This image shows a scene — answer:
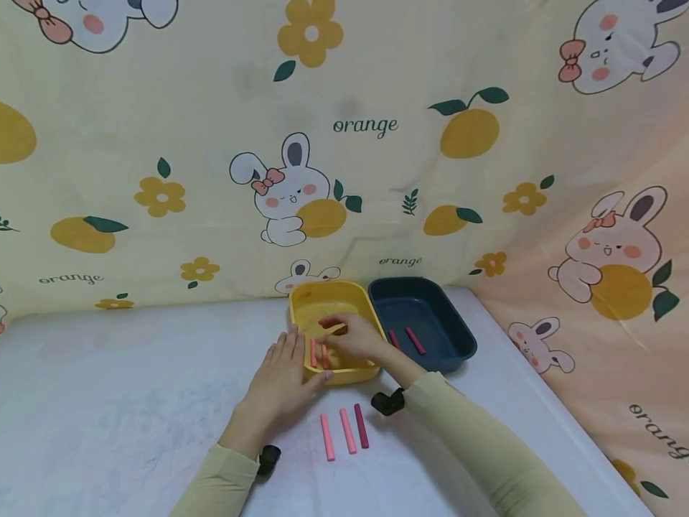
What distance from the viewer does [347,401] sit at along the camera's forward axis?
57.0 centimetres

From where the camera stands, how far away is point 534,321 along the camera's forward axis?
679 mm

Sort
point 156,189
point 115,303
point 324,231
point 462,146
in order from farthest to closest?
point 115,303 → point 324,231 → point 462,146 → point 156,189

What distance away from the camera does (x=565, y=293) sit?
2.027ft

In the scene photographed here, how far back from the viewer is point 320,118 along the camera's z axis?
455mm

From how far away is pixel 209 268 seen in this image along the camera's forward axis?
64.4cm

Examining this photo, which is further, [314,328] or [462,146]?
[314,328]

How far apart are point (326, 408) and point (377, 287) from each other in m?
0.358

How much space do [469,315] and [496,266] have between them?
5.41 inches

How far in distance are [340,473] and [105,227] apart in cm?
53.0

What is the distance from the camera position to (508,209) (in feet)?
2.160

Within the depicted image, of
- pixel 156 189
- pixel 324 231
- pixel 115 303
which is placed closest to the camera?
pixel 156 189

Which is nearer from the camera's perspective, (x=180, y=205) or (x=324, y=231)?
(x=180, y=205)

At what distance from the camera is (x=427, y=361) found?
0.661m

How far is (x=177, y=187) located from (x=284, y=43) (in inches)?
10.12

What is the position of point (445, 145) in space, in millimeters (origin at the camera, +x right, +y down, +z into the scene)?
(155, -193, 537)

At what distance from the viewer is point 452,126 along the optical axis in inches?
20.15

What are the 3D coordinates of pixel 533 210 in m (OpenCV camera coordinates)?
(0.342, -0.096, 0.643)

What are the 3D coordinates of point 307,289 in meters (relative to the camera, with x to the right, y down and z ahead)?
(-0.081, 0.073, 0.731)

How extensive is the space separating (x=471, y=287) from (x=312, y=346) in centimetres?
43.0

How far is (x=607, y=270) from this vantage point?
0.550 meters

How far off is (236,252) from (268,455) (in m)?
0.362
